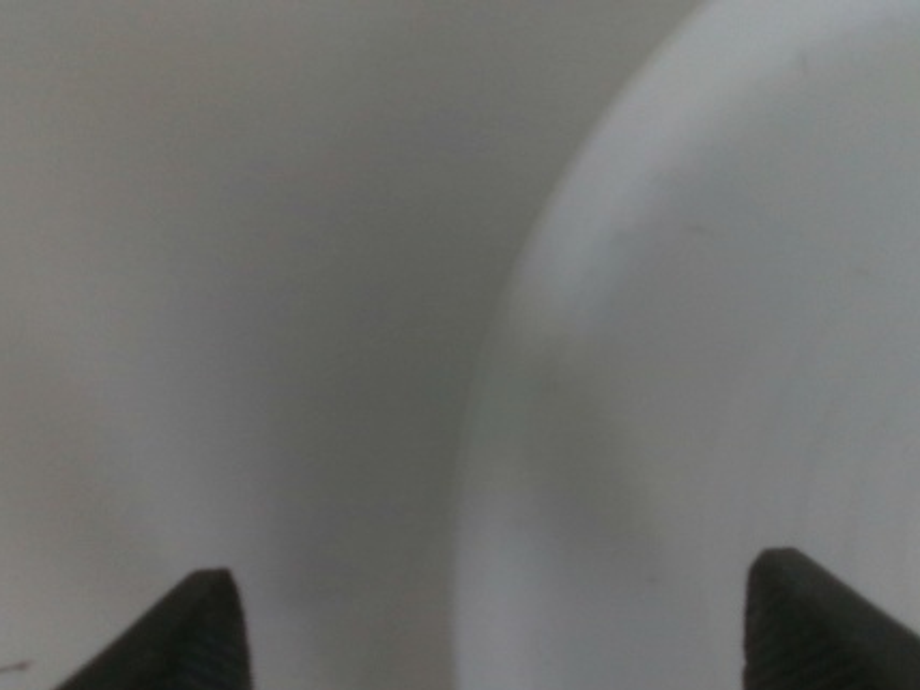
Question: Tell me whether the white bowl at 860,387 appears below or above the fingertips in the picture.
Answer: above

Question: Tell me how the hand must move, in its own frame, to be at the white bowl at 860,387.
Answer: 5.2 cm to the right, 2.1 cm up, 3.2 cm forward

